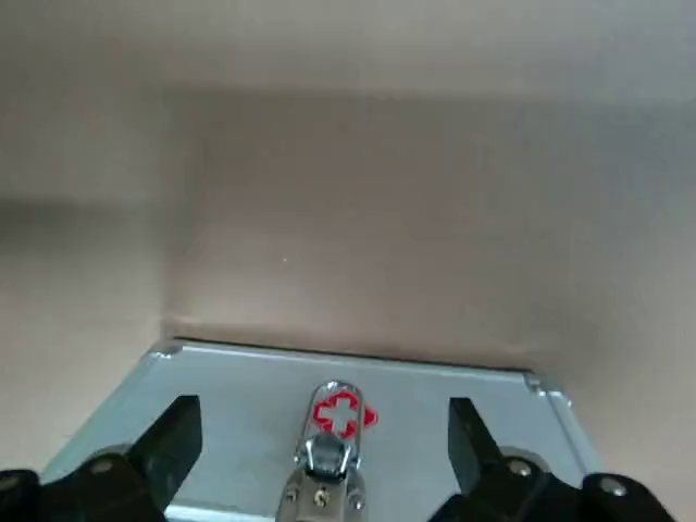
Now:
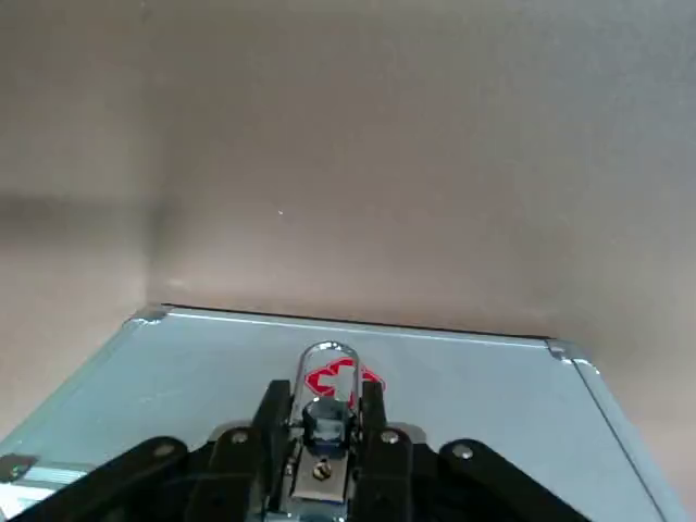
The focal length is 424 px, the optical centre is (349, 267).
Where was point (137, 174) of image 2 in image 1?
[157, 223]
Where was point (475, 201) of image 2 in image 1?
[461, 251]
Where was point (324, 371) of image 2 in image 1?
[323, 403]
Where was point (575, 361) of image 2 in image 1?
[549, 394]
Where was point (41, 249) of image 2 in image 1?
[67, 287]
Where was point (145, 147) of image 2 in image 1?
[165, 200]
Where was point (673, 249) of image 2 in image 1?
[636, 294]
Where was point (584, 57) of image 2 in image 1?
[554, 132]
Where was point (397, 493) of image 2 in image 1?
on the gripper
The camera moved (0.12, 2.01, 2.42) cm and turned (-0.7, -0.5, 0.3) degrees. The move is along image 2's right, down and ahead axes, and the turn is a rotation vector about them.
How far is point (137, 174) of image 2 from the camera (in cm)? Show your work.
Same point in image 1: (157, 223)
Lens distortion: small
Corrected for the turn = (157, 223) rotated by (0.7, 0.5, -0.3) degrees = (161, 219)
Parallax in y = 219 - 174 = 45 px
Pixels from centre = 219 - 267 = -48 px
Depth = (focal length × move down - pixels from centre × move ahead) / parallax = (424 × 2.01 - (-48) × 2.42) / 45 = (852.24 - (-116.16)) / 45 = 968.4 / 45 = 21.5 cm
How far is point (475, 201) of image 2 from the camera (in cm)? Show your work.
Same point in image 1: (461, 251)
Lens distortion: small
Corrected for the turn = (461, 251) rotated by (0.7, 0.5, -0.3) degrees = (465, 245)
Parallax in y = 245 - 201 = 44 px
Pixels from centre = 245 - 267 = -22 px
Depth = (focal length × move down - pixels from centre × move ahead) / parallax = (424 × 2.01 - (-22) × 2.42) / 44 = (852.24 - (-53.24)) / 44 = 905.48 / 44 = 20.6 cm
